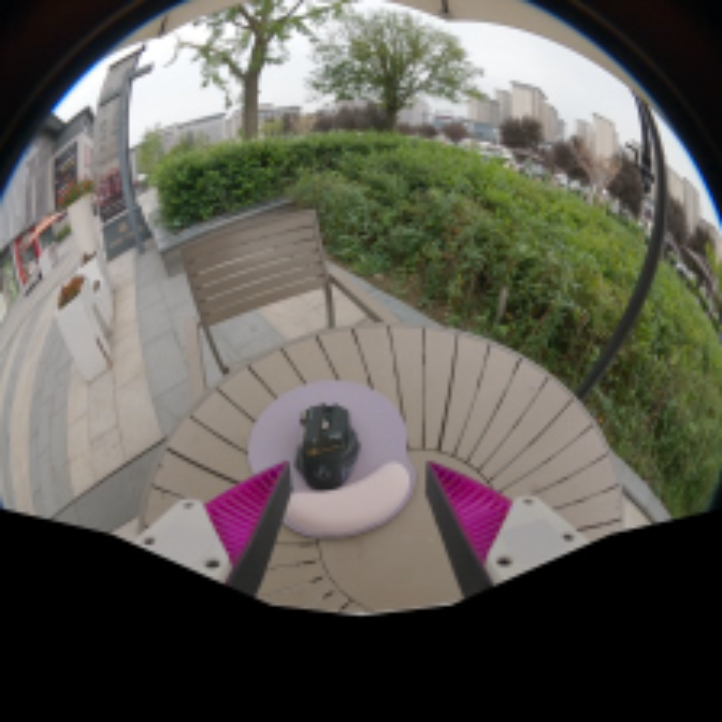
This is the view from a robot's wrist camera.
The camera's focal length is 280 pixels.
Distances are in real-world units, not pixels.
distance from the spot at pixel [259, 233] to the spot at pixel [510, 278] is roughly 1384 millimetres
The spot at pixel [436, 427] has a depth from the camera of 419 millimetres.
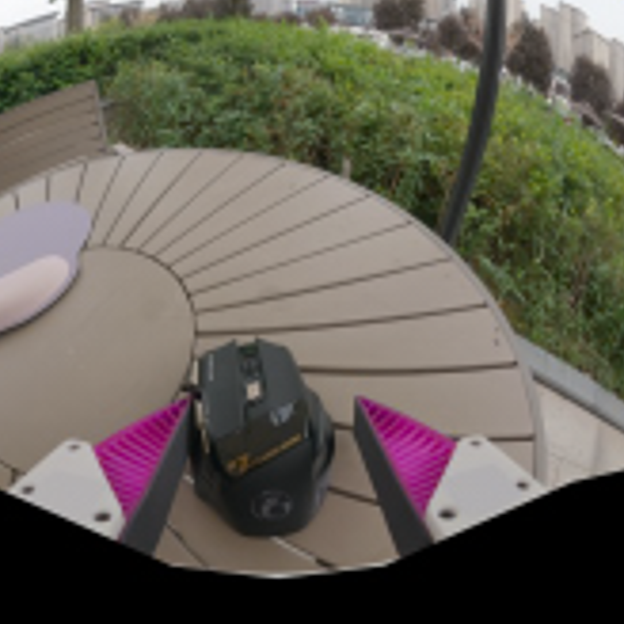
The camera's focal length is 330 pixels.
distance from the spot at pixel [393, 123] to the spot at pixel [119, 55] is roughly 3059 millimetres
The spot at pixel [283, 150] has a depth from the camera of 1704 millimetres.
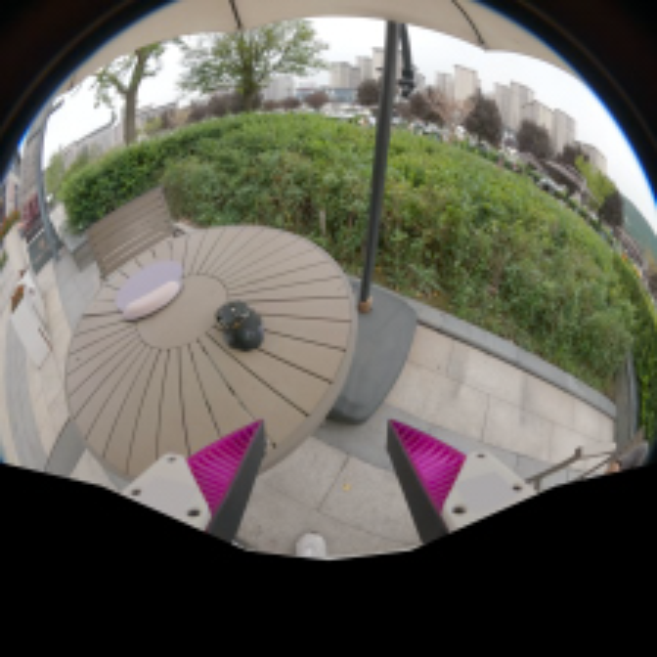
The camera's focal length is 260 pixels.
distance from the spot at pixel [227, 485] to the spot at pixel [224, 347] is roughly 419 millimetres
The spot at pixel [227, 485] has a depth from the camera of 85 millimetres.
